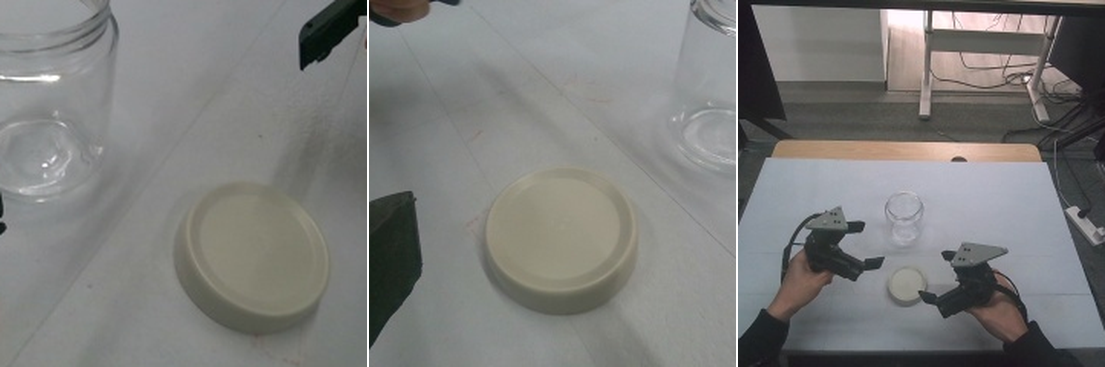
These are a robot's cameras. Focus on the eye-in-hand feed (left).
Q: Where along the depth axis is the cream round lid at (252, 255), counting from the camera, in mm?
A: Roughly 200 mm
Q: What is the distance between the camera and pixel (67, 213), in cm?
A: Roughly 21.3 cm
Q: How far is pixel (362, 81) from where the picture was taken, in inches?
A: Roughly 14.3 in
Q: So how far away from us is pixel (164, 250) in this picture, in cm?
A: Roughly 21.2 cm
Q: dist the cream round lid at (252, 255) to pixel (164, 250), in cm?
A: Roughly 4.8 cm
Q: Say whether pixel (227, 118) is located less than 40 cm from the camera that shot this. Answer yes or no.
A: Yes
